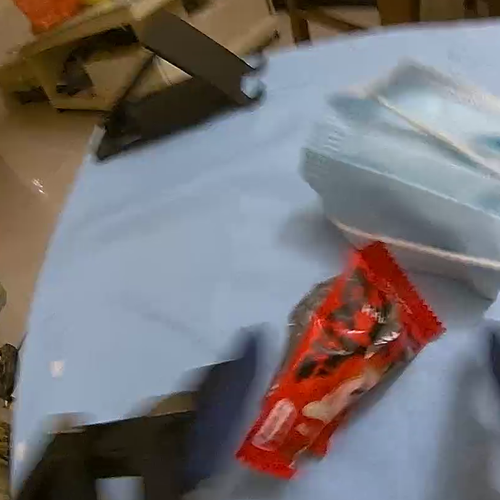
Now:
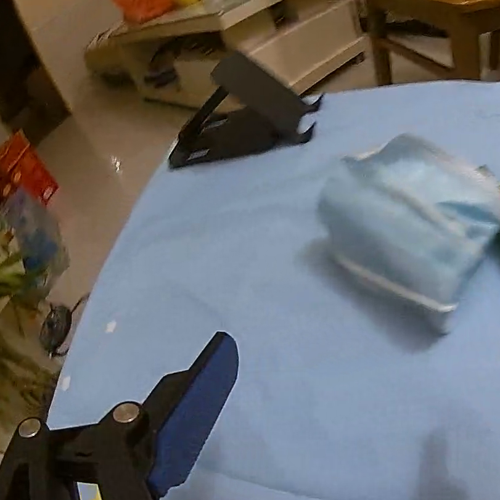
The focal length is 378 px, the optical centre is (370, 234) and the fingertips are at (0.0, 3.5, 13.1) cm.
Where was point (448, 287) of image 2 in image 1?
out of view
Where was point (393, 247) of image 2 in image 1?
[427, 198]
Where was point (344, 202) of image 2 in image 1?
[347, 152]
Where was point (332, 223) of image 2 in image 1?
[327, 184]
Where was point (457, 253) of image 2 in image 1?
out of view
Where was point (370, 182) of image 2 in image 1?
[374, 125]
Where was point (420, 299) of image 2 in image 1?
[470, 259]
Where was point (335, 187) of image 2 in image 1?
[330, 136]
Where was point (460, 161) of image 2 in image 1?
[475, 89]
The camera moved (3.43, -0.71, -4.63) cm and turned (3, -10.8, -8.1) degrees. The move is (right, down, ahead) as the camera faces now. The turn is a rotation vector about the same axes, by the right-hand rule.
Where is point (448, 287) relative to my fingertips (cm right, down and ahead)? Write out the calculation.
Same point in image 1: out of view, so can't triangulate
Depth ≈ 16.0 cm
Right of the camera = (x − centre x) × depth ÷ focal length = (448 − 370) × 16.0 ÷ 378 = 3.3 cm
Down from the camera = (y − centre y) × depth ÷ focal length = (287 − 234) × 16.0 ÷ 378 = 2.2 cm
Offset = (right, down, depth) − fingertips = (3.3, 2.2, 16.0) − (0.0, 3.5, 13.1) = (3.3, -1.3, 2.9) cm
Between the fingers? no
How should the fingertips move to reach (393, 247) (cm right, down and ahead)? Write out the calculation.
Same point in image 1: (427, 198)
Lens distortion: small
Without the rotation = (427, 198) rotated by (-3, 10.8, 8.1) degrees = (506, 231)
Shift in x = 506 − 393 = 113 px
Pixels from centre = 506 − 370 = 136 px
Depth = (focal length × move right − pixels from centre × move ahead) ÷ shift = (378 × 3.43 − 136 × (-4.63)) ÷ 113 = (1296.54 − (-629.68)) ÷ 113 = 1926.22 ÷ 113 = 17.0 cm
Right of the camera = (x − centre x) × depth ÷ focal length = (393 − 370) × 17.0 ÷ 378 = 1.0 cm
Down from the camera = (y − centre y) × depth ÷ focal length = (247 − 234) × 17.0 ÷ 378 = 0.6 cm
Offset = (right, down, depth) − fingertips = (1.0, 0.6, 17.0) − (0.0, 3.5, 13.1) = (1.0, -2.9, 3.9) cm
Between the fingers? no
